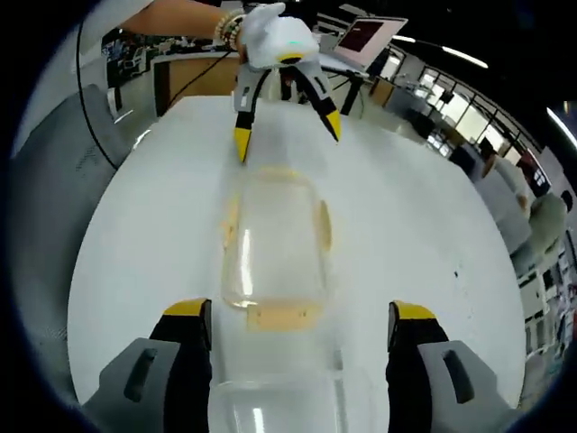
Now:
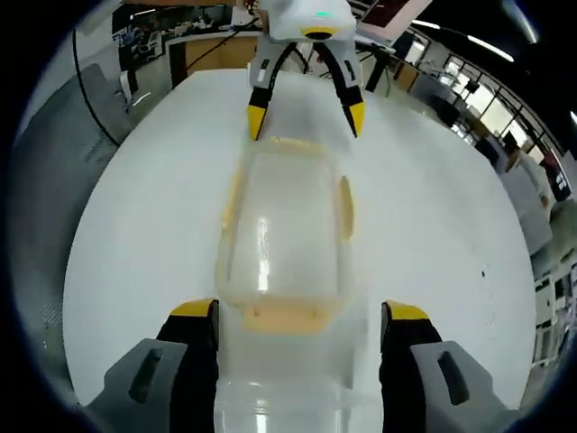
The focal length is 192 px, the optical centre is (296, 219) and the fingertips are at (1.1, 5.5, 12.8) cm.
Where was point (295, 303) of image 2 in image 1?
[288, 304]
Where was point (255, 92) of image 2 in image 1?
[240, 116]
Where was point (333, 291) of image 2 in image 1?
[318, 294]
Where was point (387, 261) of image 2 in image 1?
[363, 267]
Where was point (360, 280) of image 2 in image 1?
[341, 284]
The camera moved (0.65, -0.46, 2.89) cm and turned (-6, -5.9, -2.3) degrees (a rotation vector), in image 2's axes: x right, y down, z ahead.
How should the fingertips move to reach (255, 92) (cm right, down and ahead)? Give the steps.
Same point in image 1: (240, 116)
Lens distortion: too large to triangulate
Estimated depth ≈ 17.0 cm
Right of the camera ≈ -4.4 cm
Down from the camera ≈ -13.7 cm
From the fingertips = (right, down, depth) − fingertips = (-4.4, -13.7, 17.0) − (1.1, 5.5, 12.8) = (-5.5, -19.2, 4.2) cm
Would the fingertips close on that exact spot? no
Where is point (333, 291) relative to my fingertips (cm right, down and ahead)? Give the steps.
Same point in image 1: (318, 294)
Lens distortion: small
Corrected for the turn = (318, 294) rotated by (6, 5.9, 2.3) degrees = (335, 274)
Parallax in y = 274 − 291 = -17 px
Pixels from centre = 274 − 219 = 55 px
Depth = (focal length × move down − pixels from centre × move ahead) ÷ parallax = (192 × (-0.46) − 55 × 2.89) ÷ (-17) = (-88.32 − 158.95) ÷ (-17) = -247.27 ÷ (-17) = 14.5 cm
Right of the camera ≈ 3.0 cm
Down from the camera ≈ 5.8 cm
From the fingertips = (right, down, depth) − fingertips = (3.0, 5.8, 14.5) − (1.1, 5.5, 12.8) = (1.9, 0.3, 1.7) cm
Would the fingertips close on that exact spot? no
